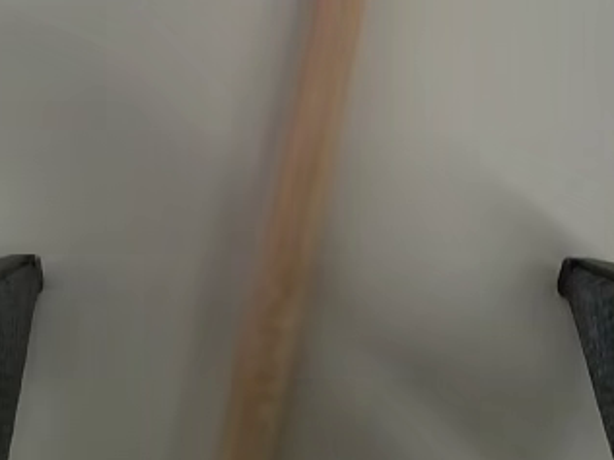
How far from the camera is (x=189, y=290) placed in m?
0.101

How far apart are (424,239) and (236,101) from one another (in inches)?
1.23

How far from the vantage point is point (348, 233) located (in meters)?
0.105

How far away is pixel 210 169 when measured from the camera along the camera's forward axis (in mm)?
103

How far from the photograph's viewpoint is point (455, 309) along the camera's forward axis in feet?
0.330

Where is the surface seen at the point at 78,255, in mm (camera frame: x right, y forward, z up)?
(-30, 99, -3)

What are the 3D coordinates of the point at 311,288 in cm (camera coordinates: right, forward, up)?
(0.0, 10.3, -0.8)

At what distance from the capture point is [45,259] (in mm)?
99

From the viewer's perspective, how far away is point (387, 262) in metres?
0.102

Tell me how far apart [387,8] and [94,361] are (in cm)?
6.3

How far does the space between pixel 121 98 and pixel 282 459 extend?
2.05 inches

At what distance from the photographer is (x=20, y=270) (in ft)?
0.282

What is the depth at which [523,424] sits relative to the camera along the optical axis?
98 millimetres

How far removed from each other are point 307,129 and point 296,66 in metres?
0.010

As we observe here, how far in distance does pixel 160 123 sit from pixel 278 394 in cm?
3.9

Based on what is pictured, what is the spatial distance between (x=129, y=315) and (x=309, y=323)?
23mm

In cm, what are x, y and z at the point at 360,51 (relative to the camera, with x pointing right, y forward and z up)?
(0.7, 10.8, 2.5)

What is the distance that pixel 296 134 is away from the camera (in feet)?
0.339
